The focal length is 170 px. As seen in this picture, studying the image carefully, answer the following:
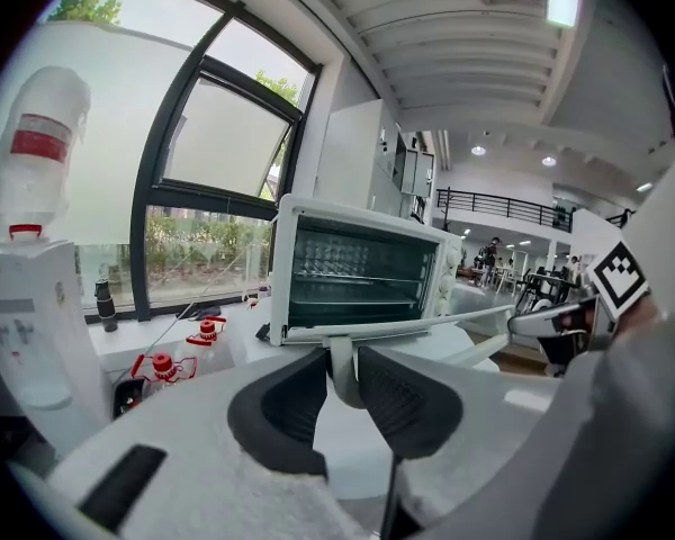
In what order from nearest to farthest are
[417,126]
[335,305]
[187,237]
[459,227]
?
[335,305], [187,237], [417,126], [459,227]

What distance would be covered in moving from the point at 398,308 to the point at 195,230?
1.160 m

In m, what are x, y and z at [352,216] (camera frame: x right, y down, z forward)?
(0.025, -0.087, 0.267)

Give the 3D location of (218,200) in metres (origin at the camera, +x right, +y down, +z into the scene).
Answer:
(-0.700, -0.401, 0.837)

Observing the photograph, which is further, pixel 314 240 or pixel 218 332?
pixel 218 332

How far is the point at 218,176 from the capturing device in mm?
882

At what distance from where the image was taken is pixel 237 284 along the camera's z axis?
4.201ft

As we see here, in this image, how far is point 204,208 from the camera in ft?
2.589

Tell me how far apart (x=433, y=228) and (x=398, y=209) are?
1086 mm

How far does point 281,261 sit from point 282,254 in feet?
0.034

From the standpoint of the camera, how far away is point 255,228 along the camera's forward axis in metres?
1.190

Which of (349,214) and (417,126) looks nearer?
(349,214)

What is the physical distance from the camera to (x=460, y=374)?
2.37 inches

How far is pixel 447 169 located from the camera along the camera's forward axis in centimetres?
490.1

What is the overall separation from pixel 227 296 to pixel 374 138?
1.367 metres

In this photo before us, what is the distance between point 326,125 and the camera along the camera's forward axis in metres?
0.976

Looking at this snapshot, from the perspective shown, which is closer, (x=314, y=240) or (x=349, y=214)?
(x=349, y=214)

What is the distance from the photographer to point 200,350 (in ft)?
1.622

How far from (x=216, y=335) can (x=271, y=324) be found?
1.813 feet

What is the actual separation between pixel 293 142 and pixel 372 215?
129.6 centimetres

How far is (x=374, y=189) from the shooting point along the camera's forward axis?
87.9cm

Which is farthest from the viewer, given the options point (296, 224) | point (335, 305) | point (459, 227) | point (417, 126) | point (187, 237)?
point (459, 227)

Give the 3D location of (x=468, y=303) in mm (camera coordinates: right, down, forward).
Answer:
(2181, 572, 2375)
